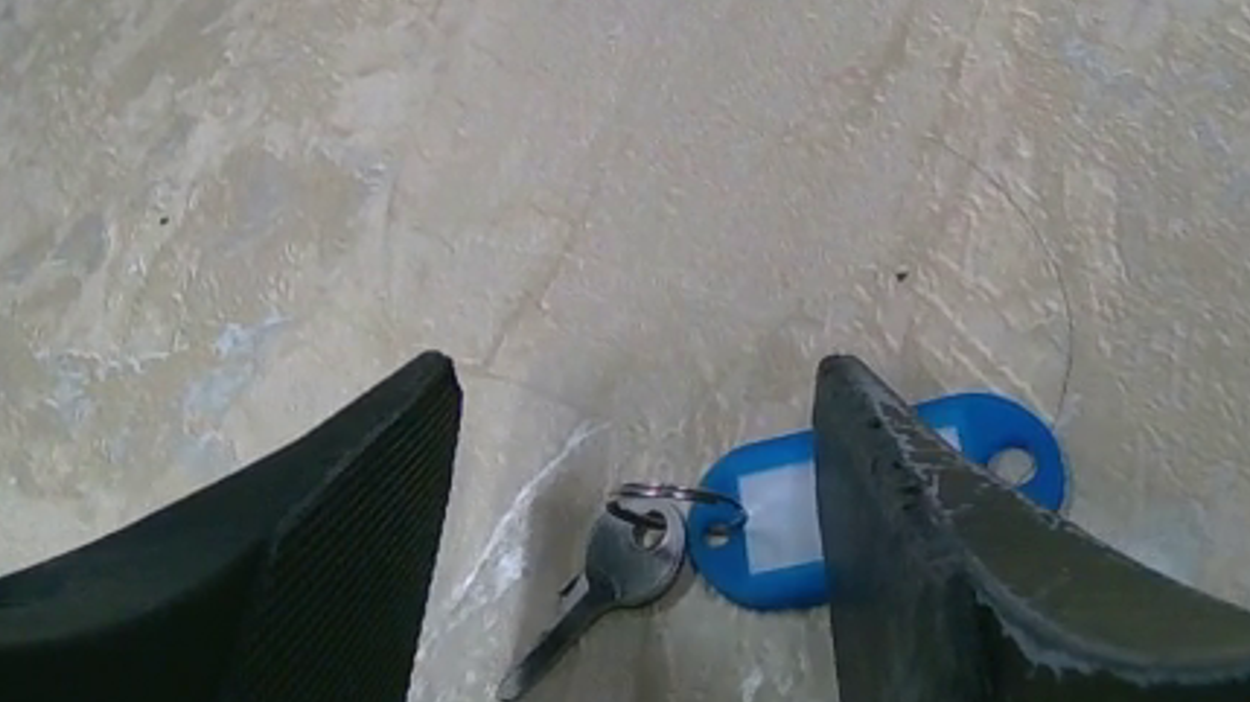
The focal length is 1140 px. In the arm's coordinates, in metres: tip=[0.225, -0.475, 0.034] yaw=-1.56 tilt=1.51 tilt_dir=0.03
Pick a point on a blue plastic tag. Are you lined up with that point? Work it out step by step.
Blue plastic tag: pixel (779, 528)
Going straight down, the gripper lands at: (677, 438)
Offset right in the picture ≈ 0.015 m
Offset up in the picture ≈ -0.017 m
Picture right, in the arm's axes = (cos(yaw), sin(yaw)) = (cos(-1.56), sin(-1.56)) = (0.011, -1.000)
Picture up, in the arm's axes = (-sin(yaw), cos(yaw)) = (1.000, 0.011)
Move = offset right * picture right + offset up * picture up = 0.015 * (0.011, -1.000) + (-0.017) * (1.000, 0.011) = (-0.017, -0.015) m
New position = tip + move = (0.225, -0.475) + (-0.017, -0.015) = (0.208, -0.490) m
Length of the move = sqrt((-0.017)^2 + (-0.015)^2) = 0.023 m
Lined up (within 0.02 m)? 0.023 >= 0.02, so no
